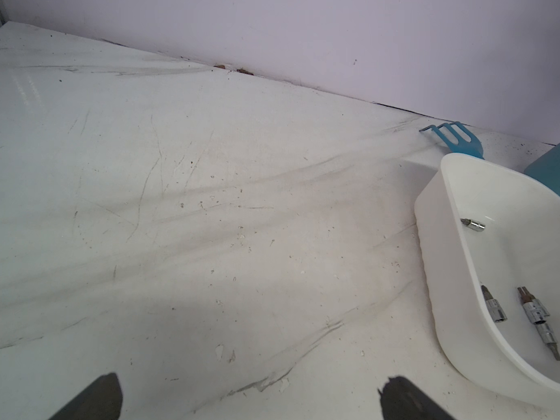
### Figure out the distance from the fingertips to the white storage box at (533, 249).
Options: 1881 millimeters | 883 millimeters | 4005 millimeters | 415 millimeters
415 millimeters

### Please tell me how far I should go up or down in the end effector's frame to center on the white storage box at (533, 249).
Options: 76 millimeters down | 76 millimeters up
76 millimeters down

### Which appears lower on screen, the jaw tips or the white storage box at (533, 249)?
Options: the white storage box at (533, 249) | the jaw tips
the jaw tips

